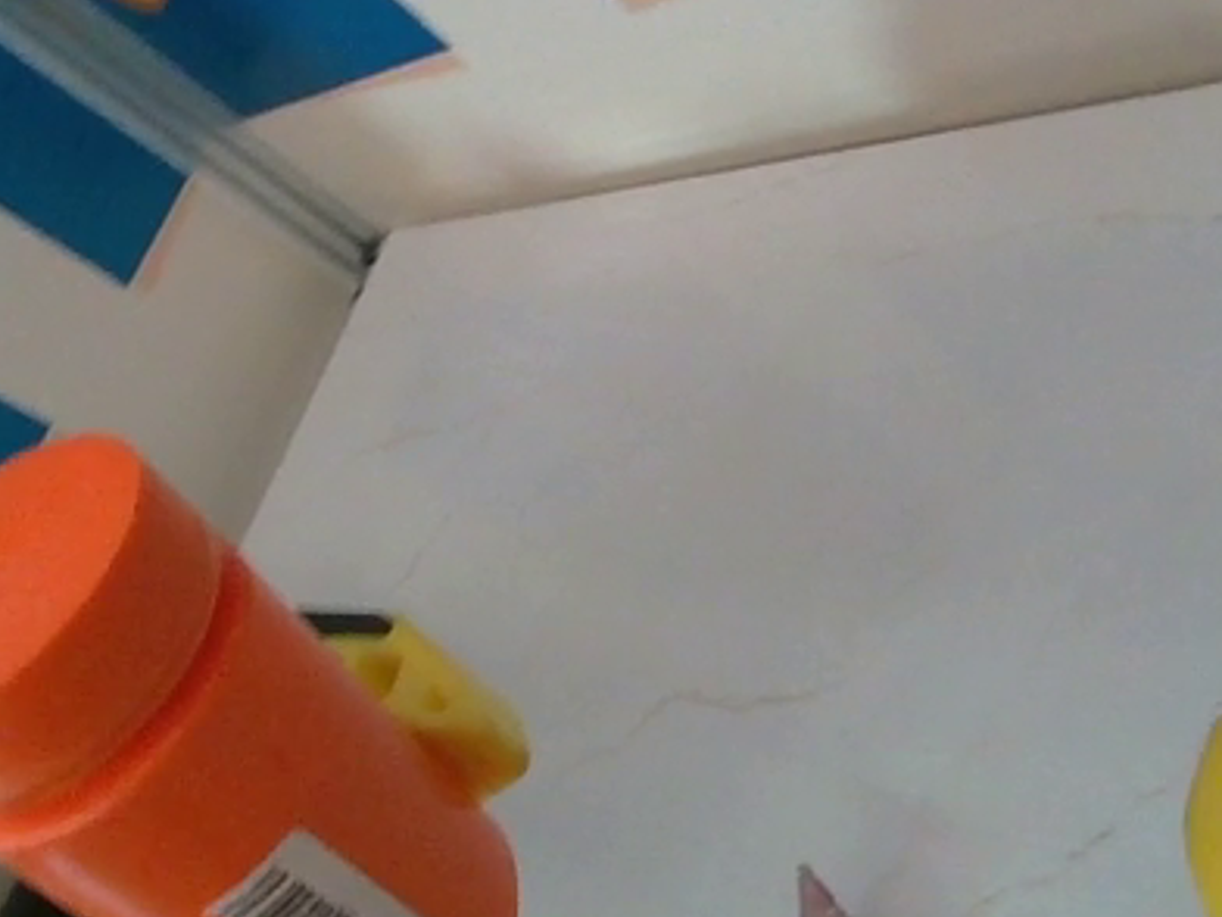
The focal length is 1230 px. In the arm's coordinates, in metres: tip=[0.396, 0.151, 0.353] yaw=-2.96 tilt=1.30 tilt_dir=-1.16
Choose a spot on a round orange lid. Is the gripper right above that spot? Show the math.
Round orange lid: at (45, 606)
Where the gripper would land: below the picture
Offset right in the picture ≈ -0.078 m
Offset up in the picture ≈ 0.037 m
Picture right, in the arm's axes = (cos(yaw), sin(yaw)) = (cos(-2.96), sin(-2.96)) = (-0.984, -0.181)
Picture up, in the arm's axes = (-sin(yaw), cos(yaw)) = (0.181, -0.984)
Move = offset right × picture right + offset up × picture up = -0.078 × (-0.984, -0.181) + 0.037 × (0.181, -0.984) = (0.083, -0.022) m
Goal = tip + move = (0.396, 0.151) + (0.083, -0.022) = (0.479, 0.129) m
Distance to move = √(0.083² + (-0.022)²) = 0.086 m
Lined up (within 0.02 m)? 0.086 ≥ 0.02, so no
